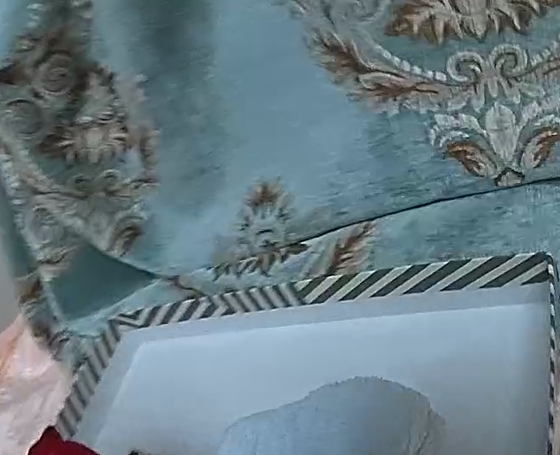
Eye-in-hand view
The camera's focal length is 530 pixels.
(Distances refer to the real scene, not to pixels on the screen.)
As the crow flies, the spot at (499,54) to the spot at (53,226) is 14.7 inches.
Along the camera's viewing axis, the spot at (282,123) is 13.6 inches out.
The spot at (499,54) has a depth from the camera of 10.8 inches.
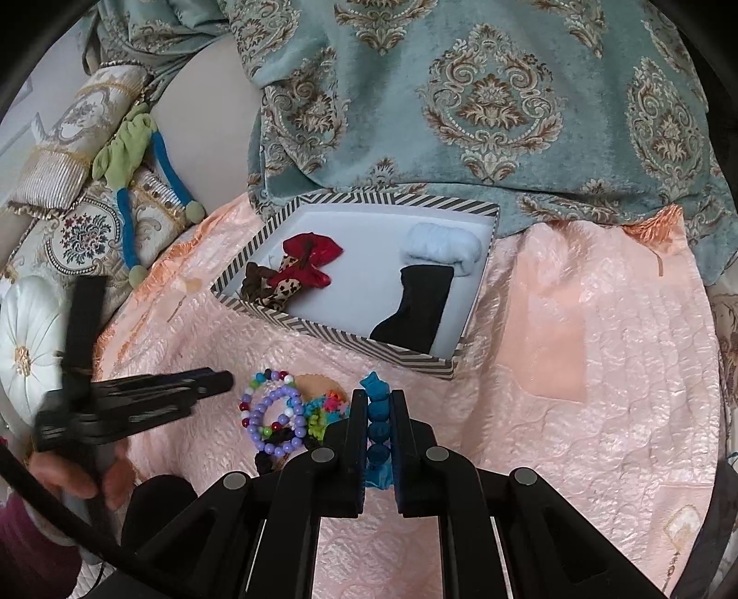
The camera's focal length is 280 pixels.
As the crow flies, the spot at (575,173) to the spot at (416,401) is 14.6 inches.
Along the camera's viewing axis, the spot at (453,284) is 11.4 inches out.
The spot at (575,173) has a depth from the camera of 10.9 inches.
